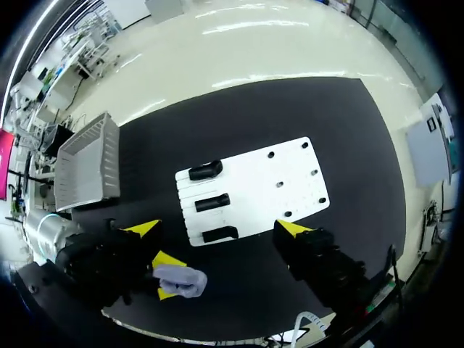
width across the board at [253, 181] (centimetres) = 16
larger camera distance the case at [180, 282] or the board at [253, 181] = board
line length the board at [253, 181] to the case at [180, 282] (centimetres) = 22
